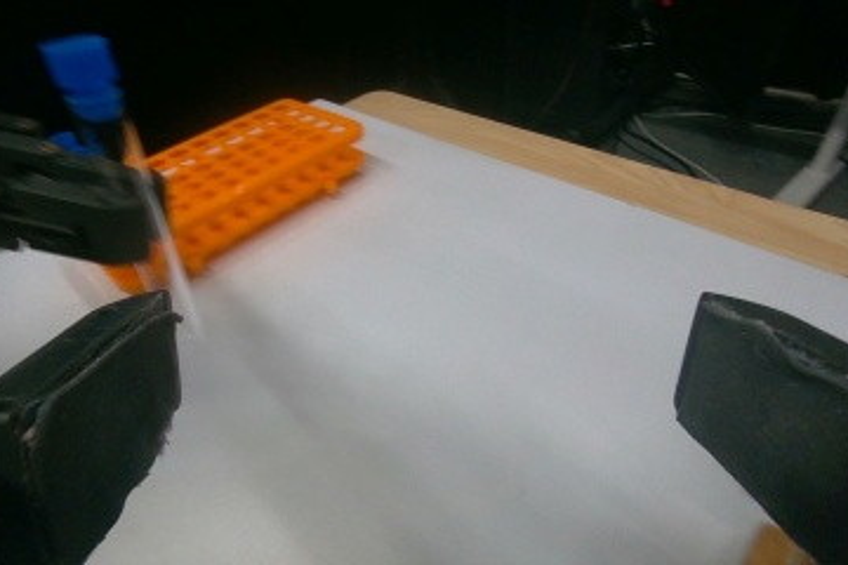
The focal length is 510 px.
gripper aperture needed for the blue cap located at (x=78, y=55)?
Answer: 0.6 in
Which one's further back, the orange rack or the blue cap located at (x=78, y=55)?
Answer: The orange rack
Give the 3D distance separating the orange rack located at (x=250, y=170) and the blue cap located at (x=78, y=55).
Answer: 11.1 in
